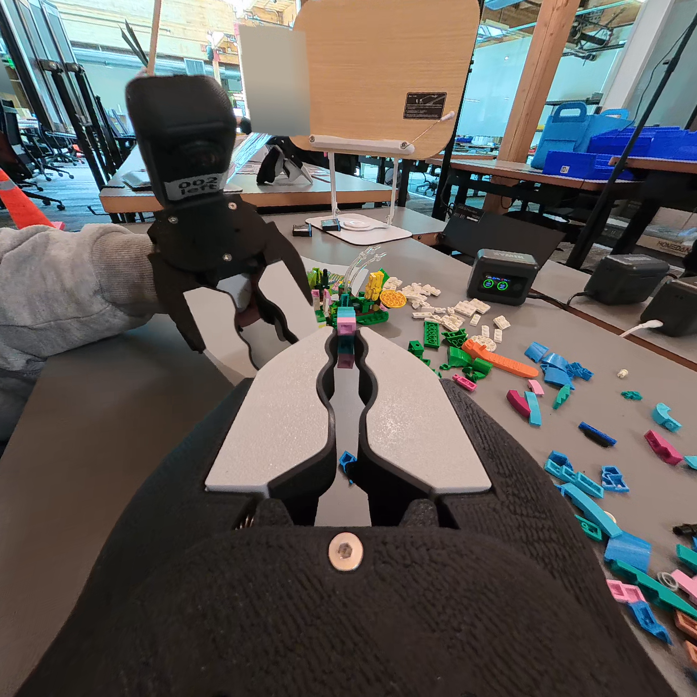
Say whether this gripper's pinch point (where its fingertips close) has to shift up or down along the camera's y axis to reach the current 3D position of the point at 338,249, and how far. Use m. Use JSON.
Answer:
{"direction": "up", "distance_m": 0.180}

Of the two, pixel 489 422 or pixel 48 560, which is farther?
pixel 48 560

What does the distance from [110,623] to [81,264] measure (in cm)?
29.4

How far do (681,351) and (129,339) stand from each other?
1.992 feet

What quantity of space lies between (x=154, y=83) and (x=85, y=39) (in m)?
6.78

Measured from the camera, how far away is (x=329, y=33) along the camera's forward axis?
0.54 meters

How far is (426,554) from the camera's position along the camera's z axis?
0.05 metres

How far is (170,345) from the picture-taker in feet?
0.98

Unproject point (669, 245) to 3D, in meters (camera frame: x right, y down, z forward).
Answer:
(3.040, -0.973, 2.766)

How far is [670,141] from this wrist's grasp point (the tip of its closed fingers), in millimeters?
1978

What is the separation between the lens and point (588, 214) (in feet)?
5.44

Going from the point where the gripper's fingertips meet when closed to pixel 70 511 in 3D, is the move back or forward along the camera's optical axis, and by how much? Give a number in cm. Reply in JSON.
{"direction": "forward", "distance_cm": 2.4}

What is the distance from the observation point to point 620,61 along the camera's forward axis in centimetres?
266.1

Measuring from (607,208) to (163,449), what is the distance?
2309 mm

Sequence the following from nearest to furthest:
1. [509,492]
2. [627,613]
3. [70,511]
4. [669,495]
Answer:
1. [509,492]
2. [627,613]
3. [70,511]
4. [669,495]

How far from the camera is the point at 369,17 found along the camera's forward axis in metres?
0.51

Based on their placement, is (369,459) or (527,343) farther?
(527,343)

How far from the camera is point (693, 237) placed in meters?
2.75

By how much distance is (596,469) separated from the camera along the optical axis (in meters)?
0.21

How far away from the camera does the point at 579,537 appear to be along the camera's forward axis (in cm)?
5.6

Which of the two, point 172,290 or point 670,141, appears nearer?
point 172,290

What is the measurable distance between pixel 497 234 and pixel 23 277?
0.69m

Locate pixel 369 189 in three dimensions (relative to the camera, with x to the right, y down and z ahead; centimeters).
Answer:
(6.1, -46.5, 85.7)

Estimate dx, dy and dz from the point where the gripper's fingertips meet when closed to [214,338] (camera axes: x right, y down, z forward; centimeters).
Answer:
(-8.6, 0.2, 4.3)

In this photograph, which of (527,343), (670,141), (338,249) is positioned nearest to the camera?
(527,343)

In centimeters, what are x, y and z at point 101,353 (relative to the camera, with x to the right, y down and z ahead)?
(-23.7, 0.5, 28.1)
